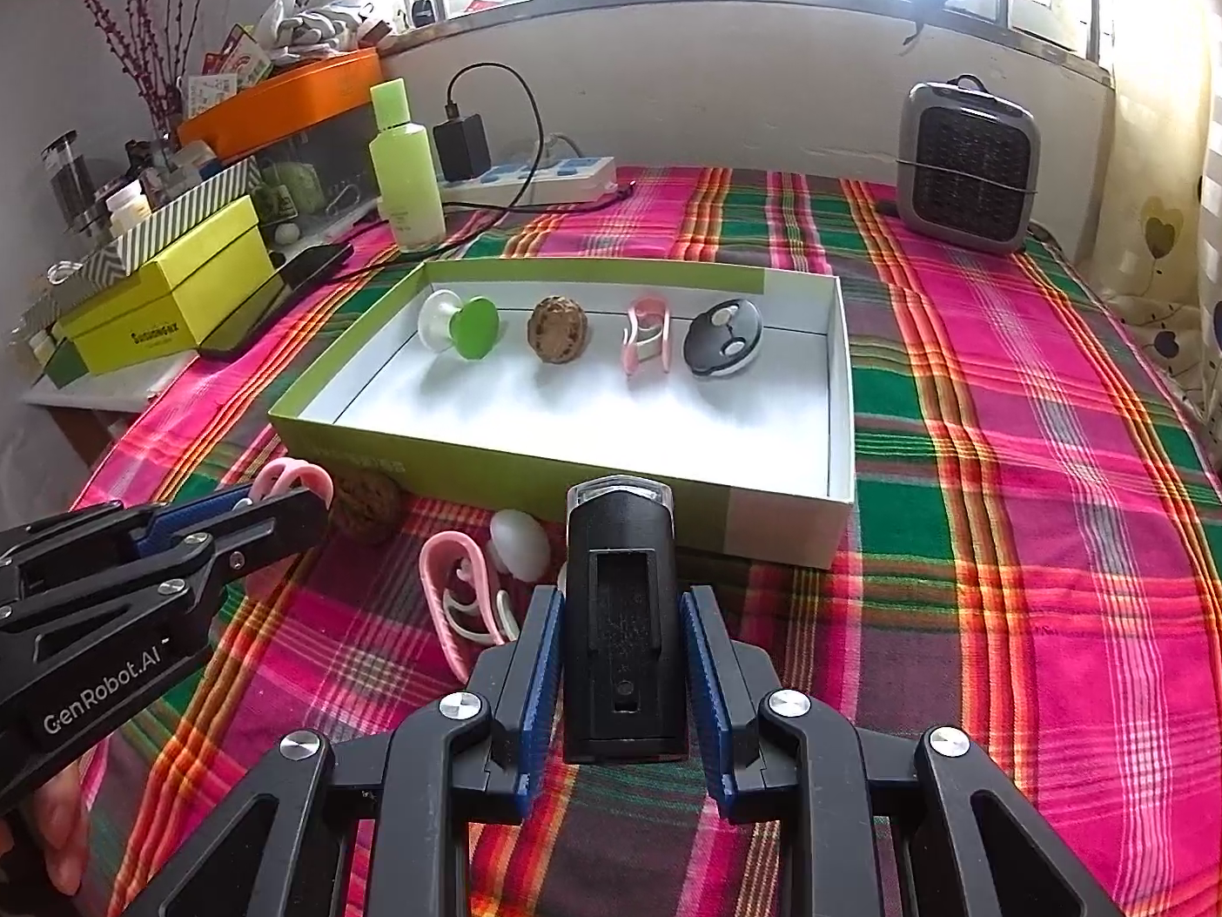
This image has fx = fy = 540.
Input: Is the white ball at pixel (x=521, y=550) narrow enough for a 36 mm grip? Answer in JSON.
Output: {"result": true}
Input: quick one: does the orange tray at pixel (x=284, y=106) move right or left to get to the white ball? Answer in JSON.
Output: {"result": "right"}
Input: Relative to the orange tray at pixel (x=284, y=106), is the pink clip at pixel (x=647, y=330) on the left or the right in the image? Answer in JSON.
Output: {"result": "right"}
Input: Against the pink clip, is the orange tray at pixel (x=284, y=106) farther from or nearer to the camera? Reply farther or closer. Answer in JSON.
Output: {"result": "farther"}
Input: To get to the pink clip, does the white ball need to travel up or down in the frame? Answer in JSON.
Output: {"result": "up"}
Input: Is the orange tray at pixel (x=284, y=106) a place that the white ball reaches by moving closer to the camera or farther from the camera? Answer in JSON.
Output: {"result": "farther"}
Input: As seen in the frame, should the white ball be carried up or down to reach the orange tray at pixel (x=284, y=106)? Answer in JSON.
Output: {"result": "up"}
